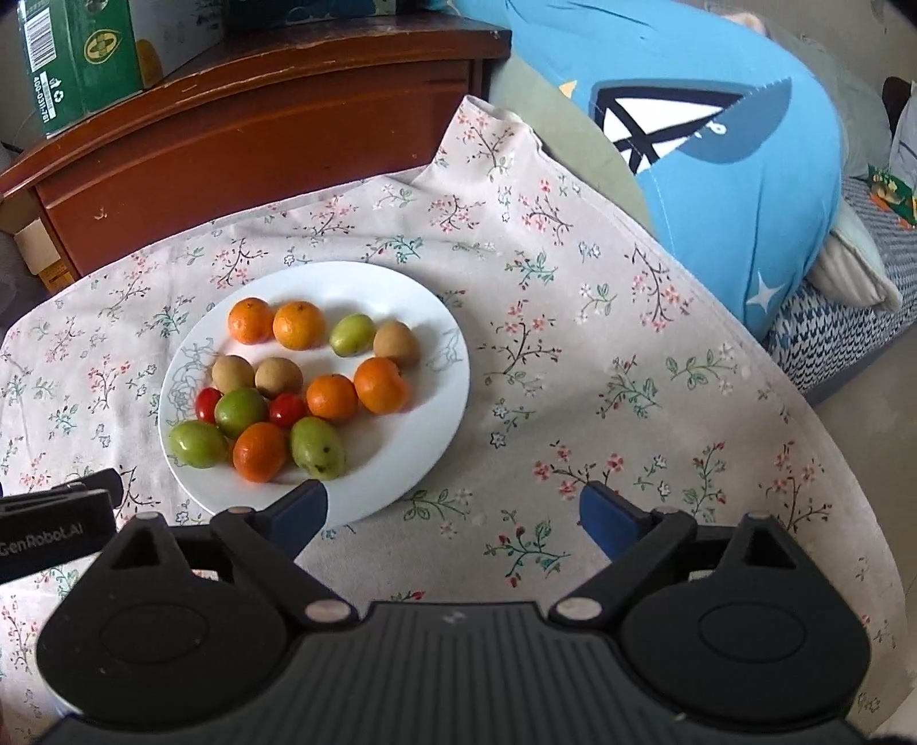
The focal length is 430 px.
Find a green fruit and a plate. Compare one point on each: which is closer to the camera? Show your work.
Green fruit: at (317, 447), depth ≈ 20.9 cm
Plate: at (424, 424), depth ≈ 23.8 cm
Comparison: 20.9 < 23.8
Closer to the camera: green fruit
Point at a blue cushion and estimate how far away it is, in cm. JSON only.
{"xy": [717, 144], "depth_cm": 15.8}
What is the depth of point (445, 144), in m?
0.352
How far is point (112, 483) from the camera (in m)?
0.143
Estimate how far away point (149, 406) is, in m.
0.249
